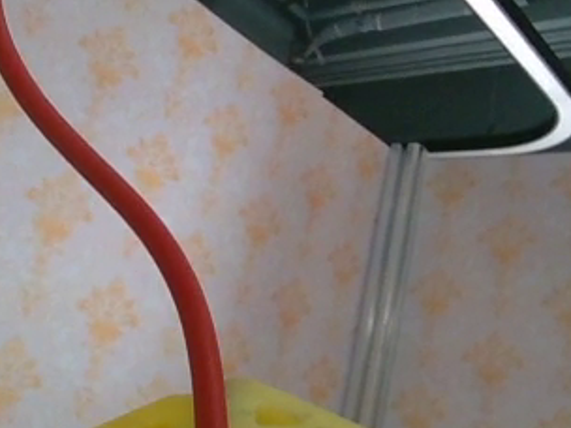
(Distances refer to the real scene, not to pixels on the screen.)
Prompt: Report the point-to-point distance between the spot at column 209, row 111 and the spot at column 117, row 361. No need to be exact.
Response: 23 centimetres

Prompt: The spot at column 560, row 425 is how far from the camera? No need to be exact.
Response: 71 centimetres

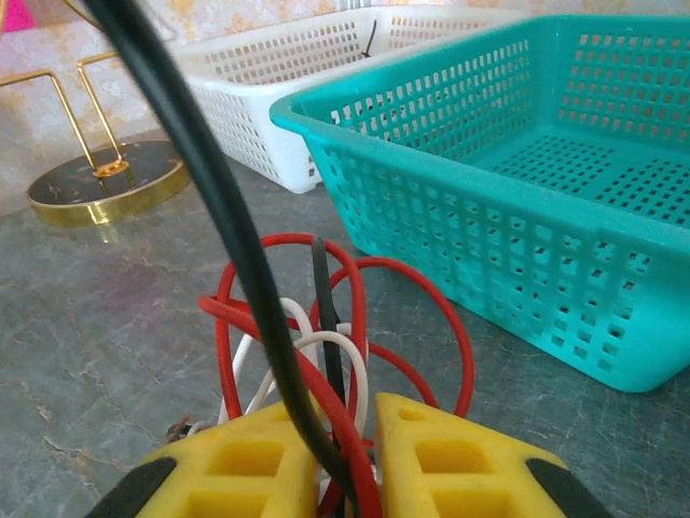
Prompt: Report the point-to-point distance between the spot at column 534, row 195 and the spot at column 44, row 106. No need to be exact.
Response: 54 centimetres

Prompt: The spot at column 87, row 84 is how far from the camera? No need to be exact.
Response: 39 centimetres

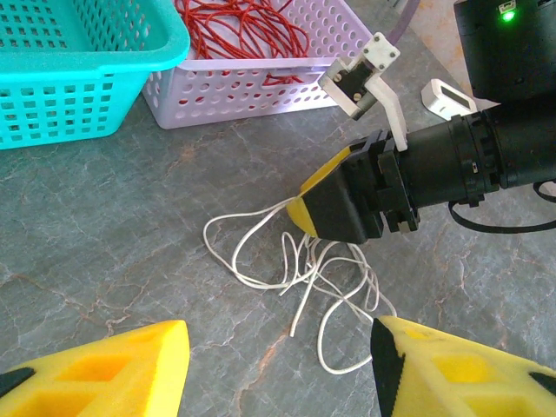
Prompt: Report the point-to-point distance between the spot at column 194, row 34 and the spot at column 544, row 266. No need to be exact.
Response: 52 centimetres

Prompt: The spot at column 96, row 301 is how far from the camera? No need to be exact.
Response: 22 centimetres

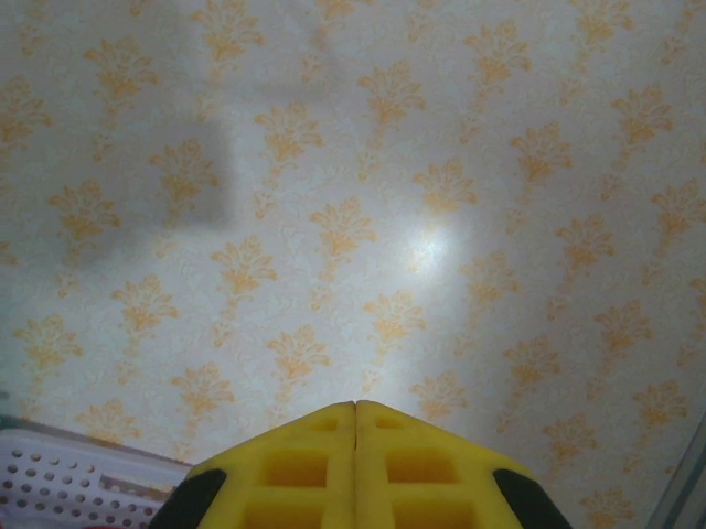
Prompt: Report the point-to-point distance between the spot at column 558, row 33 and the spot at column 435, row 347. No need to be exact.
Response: 29 centimetres

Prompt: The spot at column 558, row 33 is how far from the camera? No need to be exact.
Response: 36 centimetres

